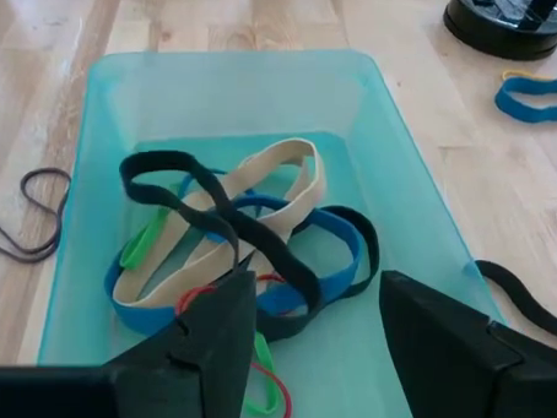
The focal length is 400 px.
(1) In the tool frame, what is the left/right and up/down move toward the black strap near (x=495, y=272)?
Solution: Right by 12.7 cm, down by 6.5 cm
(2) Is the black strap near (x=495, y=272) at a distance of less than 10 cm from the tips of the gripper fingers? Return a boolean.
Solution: False
